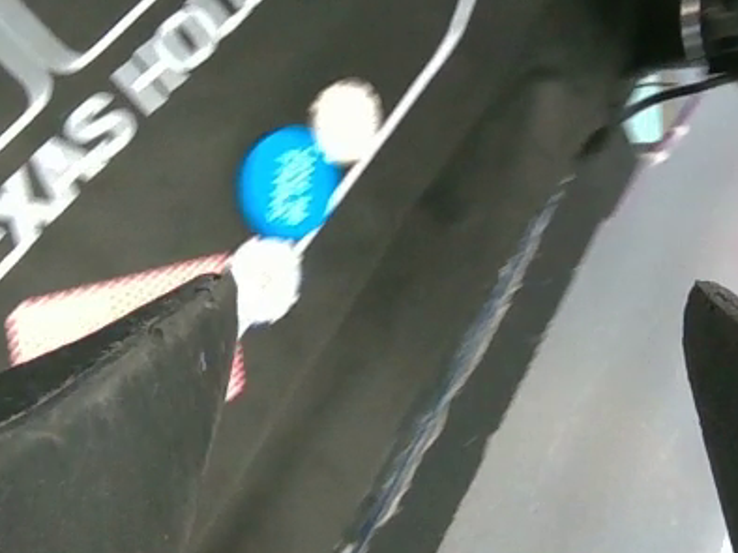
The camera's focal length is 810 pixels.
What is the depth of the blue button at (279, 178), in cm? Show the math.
Real size ≈ 4.8 cm
Edge pixels: (254, 144), (316, 227)
Size in pixels = sqrt((316 - 254)^2 + (227 - 144)^2) = 104 px
Depth = focal length * real size / size in pixels = 810 * 4.8 / 104 = 37.4 cm
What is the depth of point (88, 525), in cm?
9.2
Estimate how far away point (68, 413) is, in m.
0.087
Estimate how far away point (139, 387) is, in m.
0.105
